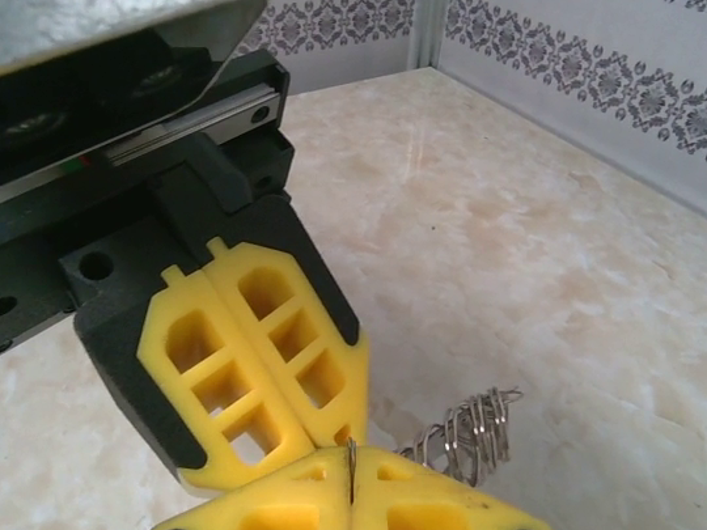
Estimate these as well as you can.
Which has the lower depth value, point (401, 335) or point (60, 109)? Answer: Point (60, 109)
Which has the lower depth value, point (386, 41) or point (195, 309)? Answer: Point (195, 309)
Which has the lower depth value, point (104, 322) or point (430, 181)? Answer: Point (104, 322)
depth of point (233, 285) Answer: Roughly 0.108 metres
